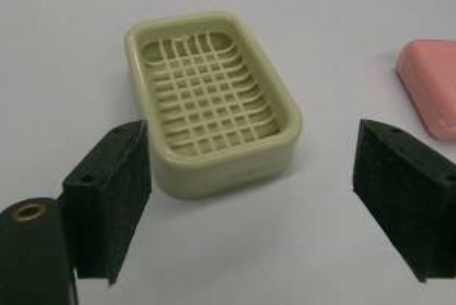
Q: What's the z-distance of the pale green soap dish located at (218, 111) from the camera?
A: 20.6 cm
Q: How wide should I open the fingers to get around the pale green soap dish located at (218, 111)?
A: 8.3 cm
